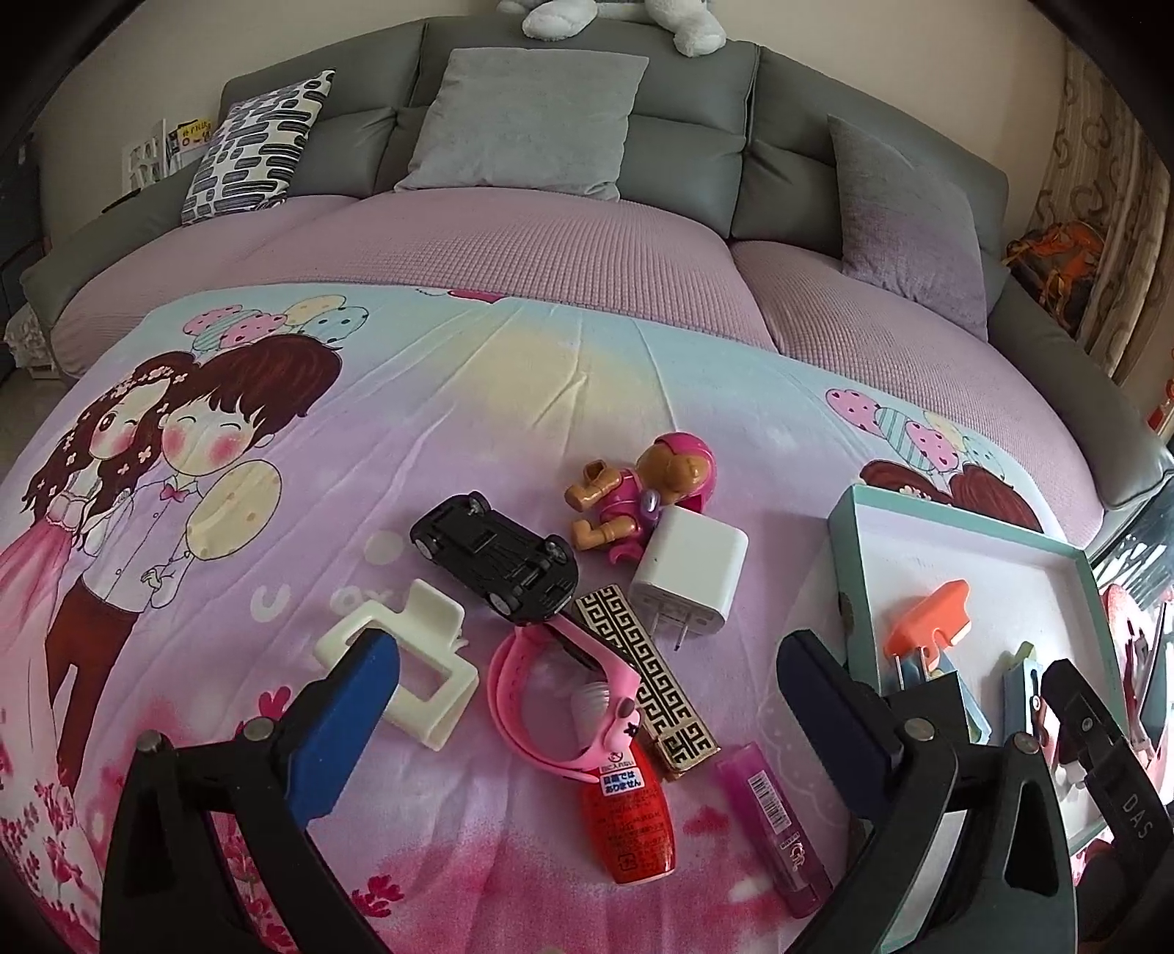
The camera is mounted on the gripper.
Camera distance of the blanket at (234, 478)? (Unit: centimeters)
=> Approximately 19.9 centimeters
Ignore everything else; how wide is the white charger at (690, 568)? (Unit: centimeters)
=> Approximately 4.1 centimeters
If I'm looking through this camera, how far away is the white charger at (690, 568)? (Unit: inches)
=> Approximately 7.0 inches
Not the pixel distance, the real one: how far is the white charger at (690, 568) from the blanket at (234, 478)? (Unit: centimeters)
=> Approximately 24.6 centimeters
